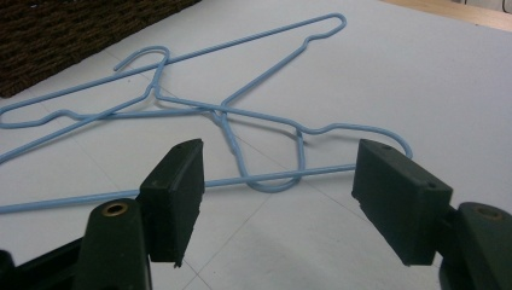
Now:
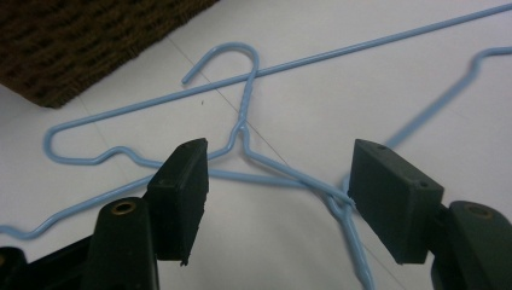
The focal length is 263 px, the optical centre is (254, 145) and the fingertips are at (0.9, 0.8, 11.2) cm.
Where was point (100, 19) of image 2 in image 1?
[50, 30]
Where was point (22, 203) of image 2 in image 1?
out of view
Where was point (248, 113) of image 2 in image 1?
[161, 82]
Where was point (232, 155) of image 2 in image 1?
[149, 105]
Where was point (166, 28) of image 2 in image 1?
[102, 42]
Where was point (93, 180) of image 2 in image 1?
[36, 133]
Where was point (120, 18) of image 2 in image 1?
[65, 31]
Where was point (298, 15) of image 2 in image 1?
[198, 30]
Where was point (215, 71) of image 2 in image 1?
[139, 64]
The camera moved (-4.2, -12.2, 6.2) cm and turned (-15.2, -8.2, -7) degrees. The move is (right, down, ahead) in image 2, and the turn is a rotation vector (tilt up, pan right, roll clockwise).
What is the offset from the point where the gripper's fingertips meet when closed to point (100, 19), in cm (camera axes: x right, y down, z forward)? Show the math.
In image 1: (50, 30)
Lens distortion: small
With the camera's turn undone = (50, 30) rotated by (15.2, 8.2, 7) degrees = (96, -74)
Shift in y = -74 − 19 = -93 px
Pixels from centre = -74 − 145 = -219 px
Depth = (focal length × move down − pixels from centre × move ahead) / shift = (263 × (-12.2) − (-219) × 6.2) / (-93) = (-3208.6 − (-1357.8)) / (-93) = -1850.8 / (-93) = 19.9 cm
Right of the camera ≈ -11.8 cm
Down from the camera ≈ -9.6 cm
Offset = (right, down, depth) − fingertips = (-11.8, -9.6, 19.9) − (0.9, 0.8, 11.2) = (-12.7, -10.4, 8.7) cm
Would closing now pinch that exact spot? no
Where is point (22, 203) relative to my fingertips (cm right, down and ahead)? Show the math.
In image 1: out of view, so can't triangulate
Depth by eye ≈ 18.5 cm
Right of the camera ≈ -16.5 cm
Down from the camera ≈ 4.1 cm
Offset = (right, down, depth) − fingertips = (-16.5, 4.1, 18.5) − (0.9, 0.8, 11.2) = (-17.4, 3.3, 7.3) cm
Would closing now pinch that exact spot? no
